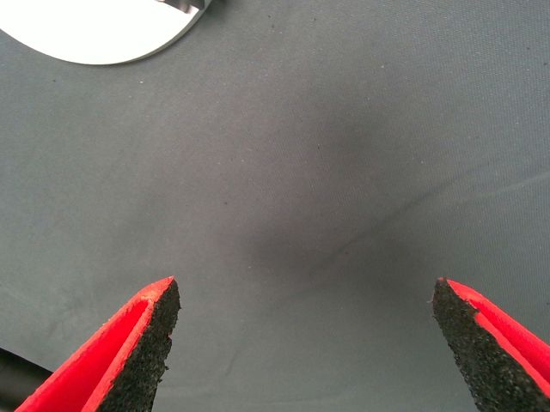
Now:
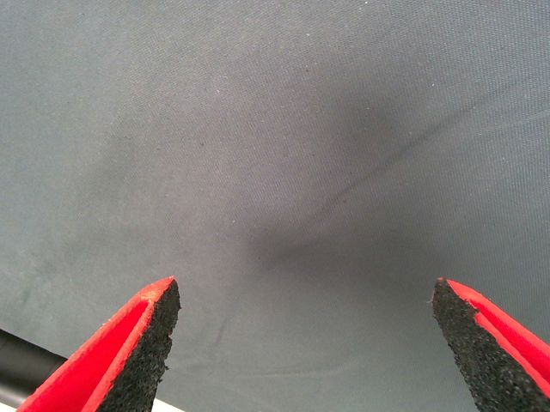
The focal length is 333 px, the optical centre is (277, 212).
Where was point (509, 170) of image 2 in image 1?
[484, 230]
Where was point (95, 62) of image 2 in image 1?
[139, 134]
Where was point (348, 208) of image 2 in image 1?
[349, 258]
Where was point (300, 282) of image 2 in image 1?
[305, 320]
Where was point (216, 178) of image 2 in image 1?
[236, 231]
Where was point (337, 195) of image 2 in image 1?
[340, 247]
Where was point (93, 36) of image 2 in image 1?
[139, 114]
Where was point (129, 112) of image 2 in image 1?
[164, 174]
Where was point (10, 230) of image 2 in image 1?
[46, 270]
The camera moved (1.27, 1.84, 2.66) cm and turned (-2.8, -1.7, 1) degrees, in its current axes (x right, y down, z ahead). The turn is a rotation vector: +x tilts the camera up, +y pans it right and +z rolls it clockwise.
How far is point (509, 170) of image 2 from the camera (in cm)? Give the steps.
In image 1: (484, 230)
Lens distortion: small
Corrected for the turn = (484, 230) rotated by (2.8, 1.7, -1) degrees = (498, 210)
Shift in y = 210 - 170 = 40 px
Pixels from centre = 210 - 212 = -2 px
Depth = (focal length × move down - pixels from centre × move ahead) / shift = (333 × 1.84 - (-2) × 2.66) / 40 = (612.72 - (-5.32)) / 40 = 618.04 / 40 = 15.5 cm
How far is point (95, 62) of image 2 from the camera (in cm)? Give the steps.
In image 1: (139, 134)
Lens distortion: small
Corrected for the turn = (139, 134) rotated by (2.8, 1.7, -1) degrees = (147, 120)
Shift in y = 120 - 62 = 58 px
Pixels from centre = 120 - 212 = -92 px
Depth = (focal length × move down - pixels from centre × move ahead) / shift = (333 × 1.84 - (-92) × 2.66) / 58 = (612.72 - (-244.72)) / 58 = 857.44 / 58 = 14.8 cm
